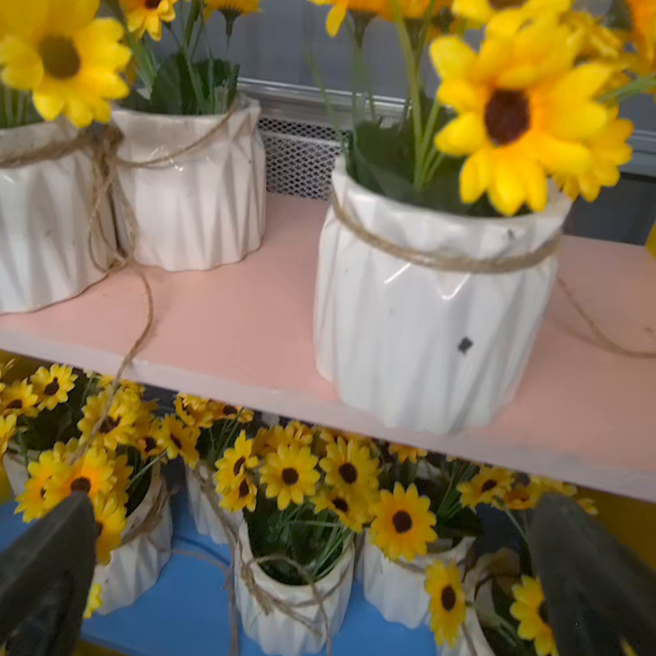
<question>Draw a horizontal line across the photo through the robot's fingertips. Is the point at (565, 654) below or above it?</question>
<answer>below</answer>
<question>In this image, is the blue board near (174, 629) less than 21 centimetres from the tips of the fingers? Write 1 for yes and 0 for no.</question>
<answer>0</answer>
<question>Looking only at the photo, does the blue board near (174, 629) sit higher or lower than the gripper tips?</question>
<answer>lower</answer>
